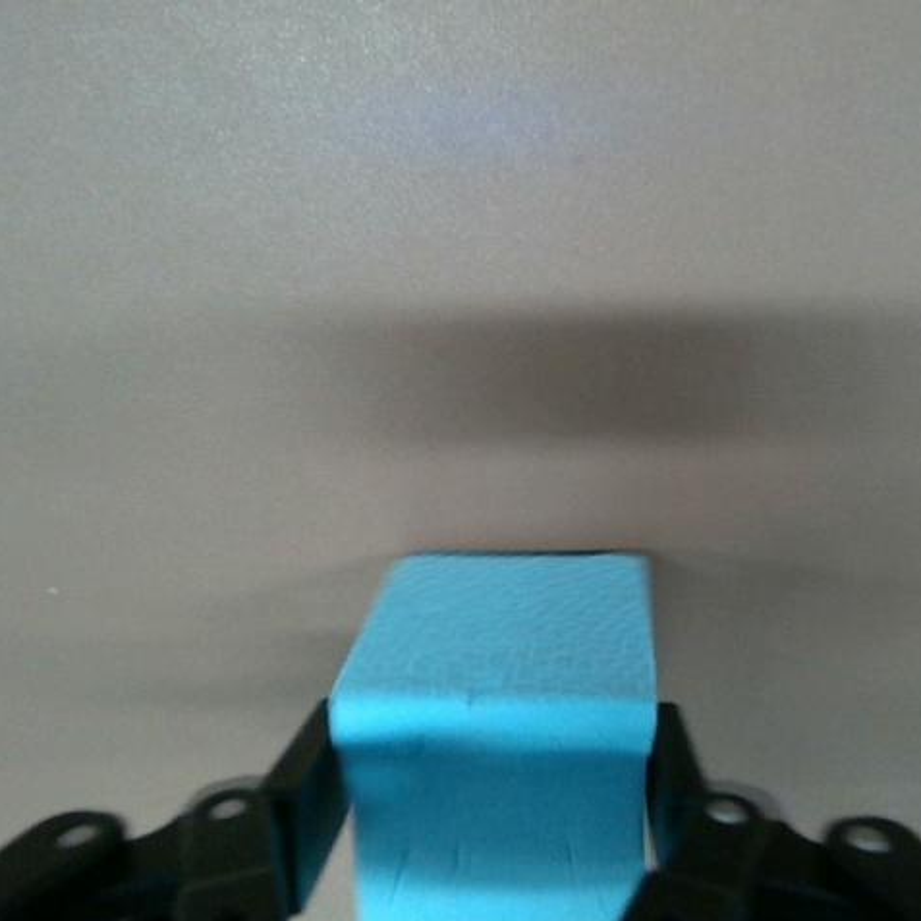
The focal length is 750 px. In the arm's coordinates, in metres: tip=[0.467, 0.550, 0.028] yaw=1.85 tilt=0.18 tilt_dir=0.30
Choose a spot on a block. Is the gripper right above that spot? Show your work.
Block: pixel (495, 696)
Where the gripper would land: (503, 738)
Gap right in the picture: about 0.001 m
Gap up in the picture: about 0.025 m
Picture right, in the arm's axes = (cos(yaw), sin(yaw)) = (cos(1.85), sin(1.85)) = (-0.276, 0.961)
Picture up, in the arm's axes = (-sin(yaw), cos(yaw)) = (-0.961, -0.276)
Move = gap right * picture right + gap up * picture up = 0.001 * (-0.276, 0.961) + 0.025 * (-0.961, -0.276) = (-0.024, -0.006) m
Goal = tip + move = (0.467, 0.550) + (-0.024, -0.006) = (0.443, 0.544) m
Distance to move = sqrt((-0.024)^2 + (-0.006)^2) = 0.025 m
Lined up (within 0.02 m)? 0.025 >= 0.02, so no
